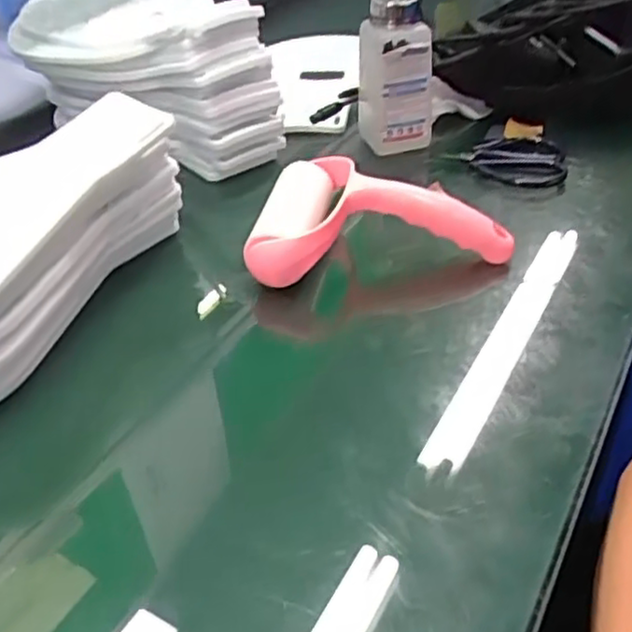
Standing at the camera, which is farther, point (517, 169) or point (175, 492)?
point (175, 492)

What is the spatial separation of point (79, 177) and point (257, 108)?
0.155 m

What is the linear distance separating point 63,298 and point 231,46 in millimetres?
236

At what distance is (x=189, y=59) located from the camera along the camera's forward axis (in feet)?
1.740

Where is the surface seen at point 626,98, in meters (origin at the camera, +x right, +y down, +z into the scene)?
(0.281, -0.196, 0.622)

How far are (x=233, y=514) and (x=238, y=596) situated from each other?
0.518ft

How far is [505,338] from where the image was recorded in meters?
1.489

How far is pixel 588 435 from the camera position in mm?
365

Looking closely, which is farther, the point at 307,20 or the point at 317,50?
the point at 307,20

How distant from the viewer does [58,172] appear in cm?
49.9

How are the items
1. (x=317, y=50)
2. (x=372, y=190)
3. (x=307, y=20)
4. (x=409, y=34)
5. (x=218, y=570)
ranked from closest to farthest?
(x=372, y=190) < (x=409, y=34) < (x=317, y=50) < (x=307, y=20) < (x=218, y=570)

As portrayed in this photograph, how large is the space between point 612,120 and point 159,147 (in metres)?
0.413

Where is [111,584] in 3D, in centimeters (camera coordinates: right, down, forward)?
(-30.8, 40.5, 107.2)

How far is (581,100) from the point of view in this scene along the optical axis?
0.615 meters

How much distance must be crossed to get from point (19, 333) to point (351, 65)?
0.654 meters

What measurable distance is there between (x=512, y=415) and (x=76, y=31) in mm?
526

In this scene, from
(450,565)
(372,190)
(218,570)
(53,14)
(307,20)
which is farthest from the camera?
(218,570)

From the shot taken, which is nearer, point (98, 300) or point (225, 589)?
point (98, 300)

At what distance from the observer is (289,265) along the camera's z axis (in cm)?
45.4

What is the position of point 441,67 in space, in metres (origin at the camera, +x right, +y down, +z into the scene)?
(0.114, -0.226, 0.632)

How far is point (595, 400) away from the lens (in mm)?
381

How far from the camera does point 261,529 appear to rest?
125.2 centimetres

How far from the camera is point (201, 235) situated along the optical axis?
0.639 m
